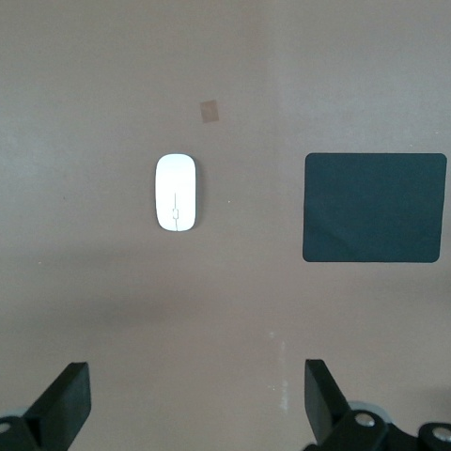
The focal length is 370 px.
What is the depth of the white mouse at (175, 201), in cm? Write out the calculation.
True size ≈ 11.1 cm
Opposite edges: (175, 154), (175, 230)
Apparent size = 230 - 154 = 76 px
Depth = focal length × true size / apparent size = 370 × 11.1 / 76 = 54.0 cm
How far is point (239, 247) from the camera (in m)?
0.549
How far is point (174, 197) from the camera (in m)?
0.530
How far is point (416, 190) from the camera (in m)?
0.532
